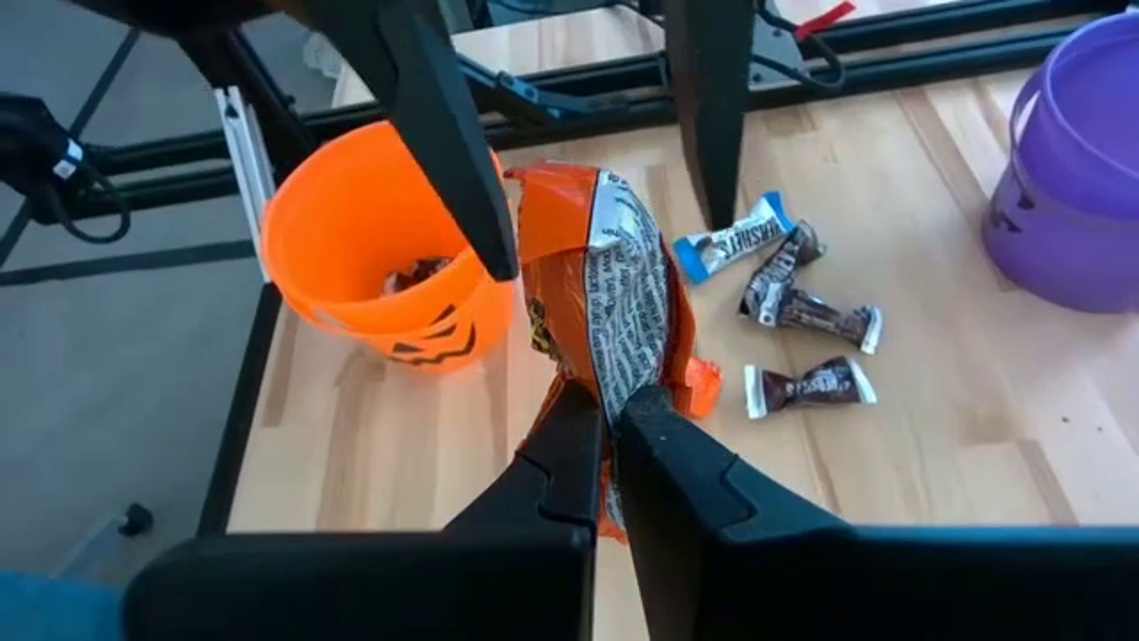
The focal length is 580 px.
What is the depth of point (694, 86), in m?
0.099
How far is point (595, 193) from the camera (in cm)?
9.3
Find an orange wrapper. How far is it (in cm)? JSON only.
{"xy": [607, 300], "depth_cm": 9.5}
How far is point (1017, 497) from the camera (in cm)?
30.9
